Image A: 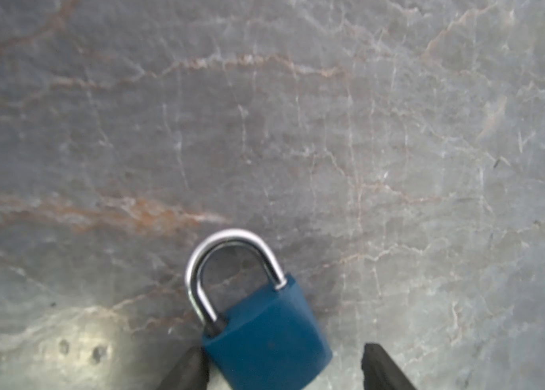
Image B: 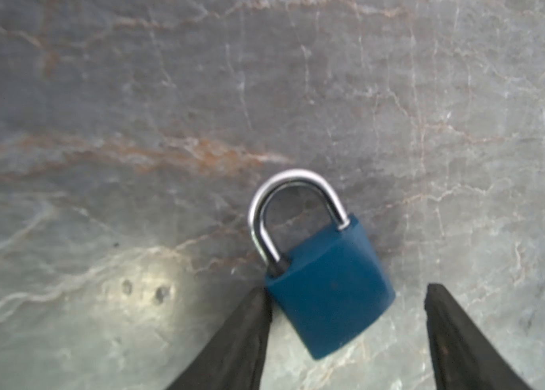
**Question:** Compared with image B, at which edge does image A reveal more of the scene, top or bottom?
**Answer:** top

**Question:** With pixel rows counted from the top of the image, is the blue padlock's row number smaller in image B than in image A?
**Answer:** yes

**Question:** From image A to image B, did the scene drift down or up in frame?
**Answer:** up

